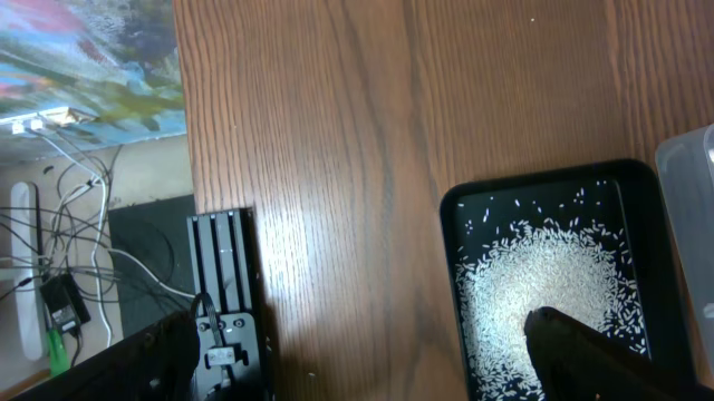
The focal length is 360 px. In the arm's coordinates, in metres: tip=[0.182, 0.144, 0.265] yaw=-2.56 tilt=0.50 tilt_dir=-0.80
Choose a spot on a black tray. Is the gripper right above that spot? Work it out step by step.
Black tray: at (620, 182)
Where the gripper would land: (385, 244)
Offset right in the picture ≈ 0.219 m
Offset up in the picture ≈ 0.064 m
Picture right, in the arm's axes = (cos(yaw), sin(yaw)) = (cos(-2.56), sin(-2.56)) = (-0.836, -0.549)
Picture up, in the arm's axes = (-sin(yaw), cos(yaw)) = (0.549, -0.836)
Move = offset right · picture right + offset up · picture up = 0.219 · (-0.836, -0.549) + 0.064 · (0.549, -0.836) = (-0.148, -0.174) m
New position = tip + move = (0.182, 0.144) + (-0.148, -0.174) = (0.034, -0.030) m
Distance to move = √((-0.148)² + (-0.174)²) = 0.228 m
Lined up (within 0.02 m)? 0.228 ≥ 0.02, so no
